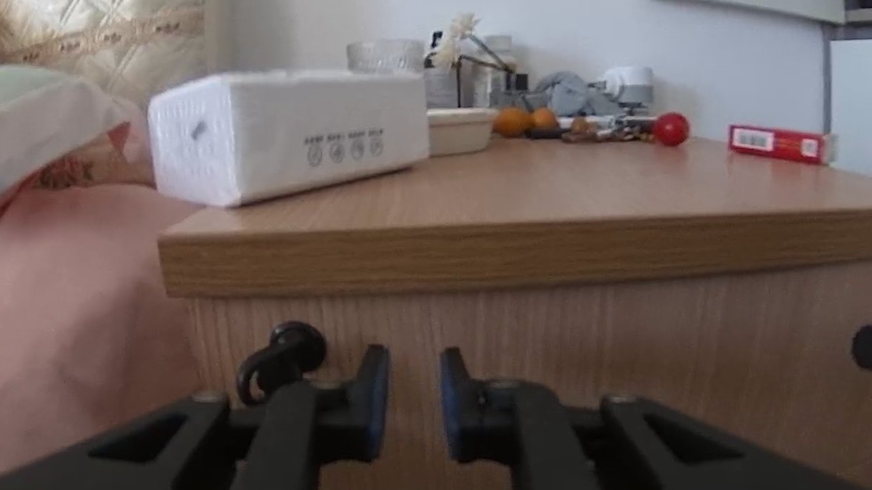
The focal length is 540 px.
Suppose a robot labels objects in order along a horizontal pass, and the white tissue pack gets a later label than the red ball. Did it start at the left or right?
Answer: right
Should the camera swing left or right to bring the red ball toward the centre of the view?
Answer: right
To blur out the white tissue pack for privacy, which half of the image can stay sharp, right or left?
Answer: right
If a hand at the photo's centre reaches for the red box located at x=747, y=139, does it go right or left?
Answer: right
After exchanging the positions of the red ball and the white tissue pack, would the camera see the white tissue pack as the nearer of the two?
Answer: no
